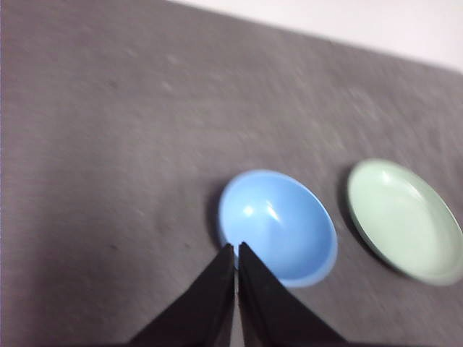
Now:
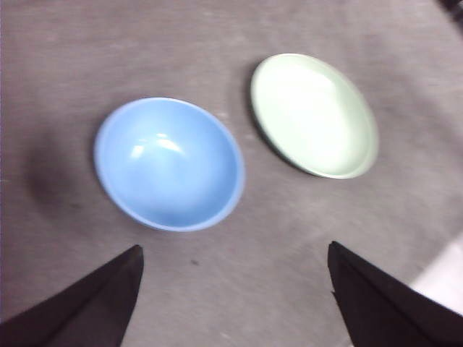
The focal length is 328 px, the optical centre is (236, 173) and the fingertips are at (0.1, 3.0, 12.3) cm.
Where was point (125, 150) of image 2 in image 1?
[240, 208]
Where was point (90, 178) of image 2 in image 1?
[204, 229]
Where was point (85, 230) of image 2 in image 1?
[189, 267]
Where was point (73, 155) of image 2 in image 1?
[195, 207]
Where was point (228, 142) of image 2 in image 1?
[326, 220]
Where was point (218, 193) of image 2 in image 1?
[310, 262]
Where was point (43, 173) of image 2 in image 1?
[170, 215]
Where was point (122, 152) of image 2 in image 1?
[238, 208]
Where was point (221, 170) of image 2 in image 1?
[315, 243]
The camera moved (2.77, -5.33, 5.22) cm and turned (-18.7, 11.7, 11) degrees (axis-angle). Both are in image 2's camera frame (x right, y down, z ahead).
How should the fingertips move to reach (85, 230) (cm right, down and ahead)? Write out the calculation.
In image 1: (189, 267)
Lens distortion: small
Without the rotation = (189, 267) rotated by (18.7, -11.7, -11) degrees = (130, 173)
Shift in y = 173 − 230 = -57 px
Pixels from centre = 173 − 173 = 0 px
Depth = (focal length × move down − pixels from centre × move ahead) ÷ shift = (328 × (-5.33) − 0 × 5.22) ÷ (-57) = (-1748.24 − 0) ÷ (-57) = -1748.24 ÷ (-57) = 30.7 cm
Right of the camera = (x − centre x) × depth ÷ focal length = (85 − 236) × 30.7 ÷ 328 = -14.1 cm
Down from the camera = (y − centre y) × depth ÷ focal length = (230 − 173) × 30.7 ÷ 328 = 5.3 cm
From the fingertips = (right, down, depth) − fingertips = (-14.1, 5.3, 30.7) − (0.1, 3.0, 12.3) = (-14.2, 2.3, 18.4) cm
Between the fingers? no
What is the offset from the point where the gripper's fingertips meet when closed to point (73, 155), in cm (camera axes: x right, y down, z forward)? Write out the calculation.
In image 1: (195, 207)
Lens distortion: small
Without the rotation = (195, 207) rotated by (18.7, -11.7, -11) degrees = (120, 113)
Shift in x = 120 − 73 = 47 px
Pixels from centre = 120 − 236 = -116 px
Depth = (focal length × move right − pixels from centre × move ahead) ÷ shift = (328 × 2.77 − (-116) × 5.22) ÷ 47 = (908.56 − (-605.52)) ÷ 47 = 1514.08 ÷ 47 = 32.2 cm
Right of the camera = (x − centre x) × depth ÷ focal length = (73 − 236) × 32.2 ÷ 328 = -16.0 cm
Down from the camera = (y − centre y) × depth ÷ focal length = (155 − 173) × 32.2 ÷ 328 = -1.8 cm
From the fingertips = (right, down, depth) − fingertips = (-16.0, -1.8, 32.2) − (0.1, 3.0, 12.3) = (-16.1, -4.8, 19.9) cm
Between the fingers? no
